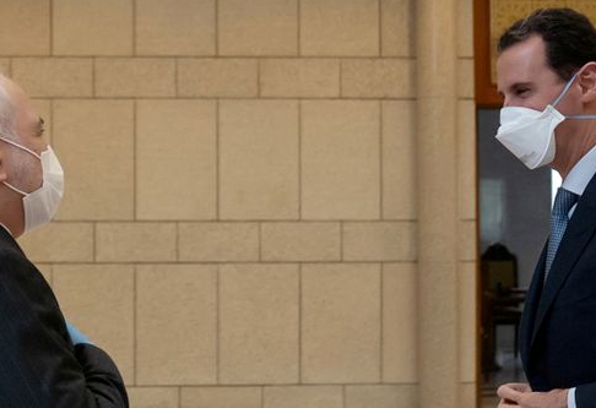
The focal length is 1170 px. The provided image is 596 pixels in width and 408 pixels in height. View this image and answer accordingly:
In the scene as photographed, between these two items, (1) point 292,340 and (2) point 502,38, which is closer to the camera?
(2) point 502,38

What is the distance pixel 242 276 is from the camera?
9.26 meters

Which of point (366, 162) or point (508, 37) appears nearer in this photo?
point (508, 37)

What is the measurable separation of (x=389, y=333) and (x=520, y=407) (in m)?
7.26

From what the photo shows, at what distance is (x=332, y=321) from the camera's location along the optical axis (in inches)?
365

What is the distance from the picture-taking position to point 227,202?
9296mm

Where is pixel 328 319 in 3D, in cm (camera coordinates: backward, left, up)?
(-928, -24, -92)

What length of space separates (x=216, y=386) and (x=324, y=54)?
9.13ft

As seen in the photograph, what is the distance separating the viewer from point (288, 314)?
925cm

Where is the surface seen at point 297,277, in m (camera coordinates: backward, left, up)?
(-9.29, 0.00, -0.59)

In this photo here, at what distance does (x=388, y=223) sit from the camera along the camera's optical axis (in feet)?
30.7

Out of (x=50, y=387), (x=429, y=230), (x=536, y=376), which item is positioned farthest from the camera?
(x=429, y=230)

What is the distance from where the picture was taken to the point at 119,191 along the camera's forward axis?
9.24m

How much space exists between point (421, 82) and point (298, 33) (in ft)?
3.50

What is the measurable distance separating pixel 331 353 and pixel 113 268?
185 cm

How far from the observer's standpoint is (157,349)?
361 inches

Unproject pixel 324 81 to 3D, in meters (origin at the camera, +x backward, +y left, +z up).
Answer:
(-9.36, -0.21, 0.98)

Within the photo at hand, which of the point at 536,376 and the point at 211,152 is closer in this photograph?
the point at 536,376

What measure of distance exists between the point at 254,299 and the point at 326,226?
823 millimetres

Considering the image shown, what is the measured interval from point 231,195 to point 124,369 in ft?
5.29

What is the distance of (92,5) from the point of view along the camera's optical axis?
9.30m

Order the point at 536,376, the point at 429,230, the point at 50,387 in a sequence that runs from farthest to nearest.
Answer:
the point at 429,230 → the point at 536,376 → the point at 50,387

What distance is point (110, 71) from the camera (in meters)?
9.27
